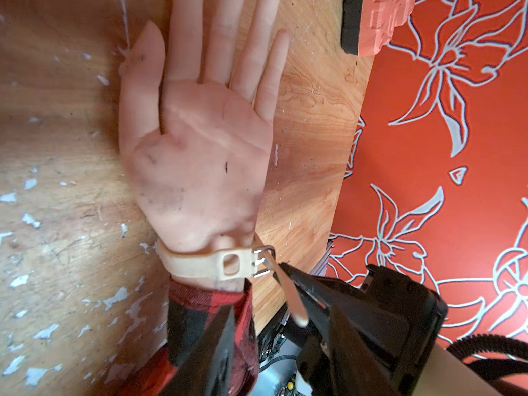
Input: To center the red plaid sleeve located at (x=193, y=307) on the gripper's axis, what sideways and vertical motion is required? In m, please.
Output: Left 0.052 m, then down 0.034 m.
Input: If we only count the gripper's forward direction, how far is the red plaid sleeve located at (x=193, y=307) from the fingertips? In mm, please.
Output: 29 mm.
